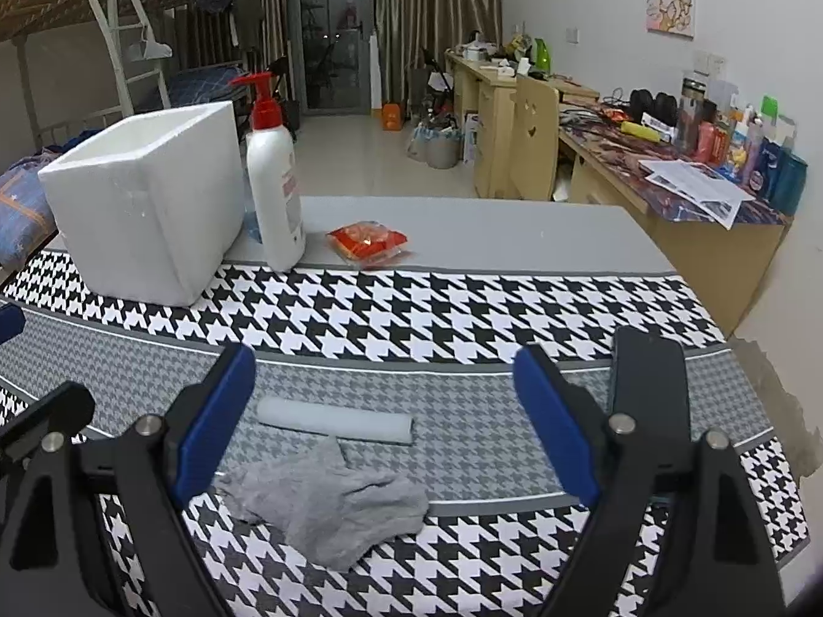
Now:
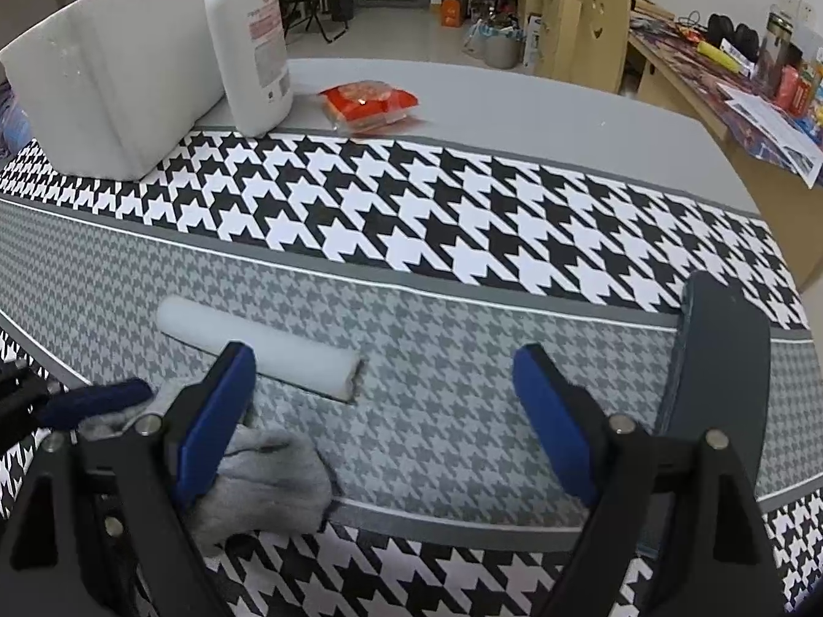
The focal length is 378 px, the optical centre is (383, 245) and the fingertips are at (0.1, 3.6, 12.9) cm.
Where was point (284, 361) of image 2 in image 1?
[364, 427]
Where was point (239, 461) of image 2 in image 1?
[367, 494]
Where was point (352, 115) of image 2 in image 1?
[361, 254]
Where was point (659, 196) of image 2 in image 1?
[588, 280]
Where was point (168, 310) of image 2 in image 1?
[267, 407]
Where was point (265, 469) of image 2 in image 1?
[386, 496]
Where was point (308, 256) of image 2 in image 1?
[357, 360]
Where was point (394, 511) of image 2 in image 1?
[457, 501]
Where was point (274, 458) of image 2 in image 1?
[389, 488]
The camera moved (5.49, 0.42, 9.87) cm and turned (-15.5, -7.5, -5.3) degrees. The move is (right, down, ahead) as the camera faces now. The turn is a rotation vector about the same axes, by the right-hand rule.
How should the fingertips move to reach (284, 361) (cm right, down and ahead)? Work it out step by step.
Same point in image 1: (364, 427)
Lens distortion: small
Corrected for the turn = (364, 427) rotated by (15.5, 7.5, 5.3) degrees = (402, 313)
Shift in x = 402 - 284 = 118 px
Pixels from centre = 402 - 383 = 19 px
Depth = (focal length * move right - pixels from centre * move ahead) / shift = (378 * 5.49 - 19 * 9.87) / 118 = (2075.22 - 187.53) / 118 = 1887.69 / 118 = 16.0 cm
Right of the camera ~ -4.4 cm
Down from the camera ~ 5.2 cm
From the fingertips = (right, down, depth) - fingertips = (-4.4, 5.2, 16.0) - (0.1, 3.6, 12.9) = (-4.5, 1.6, 3.1) cm
Would closing now pinch that exact spot? no
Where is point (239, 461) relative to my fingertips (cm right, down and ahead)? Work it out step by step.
Same point in image 1: (367, 494)
Lens distortion: too large to triangulate
Estimated depth ~ 11.7 cm
Right of the camera ~ -5.4 cm
Down from the camera ~ 8.1 cm
From the fingertips = (right, down, depth) - fingertips = (-5.4, 8.1, 11.7) - (0.1, 3.6, 12.9) = (-5.5, 4.5, -1.2) cm
Would closing now pinch that exact spot? no
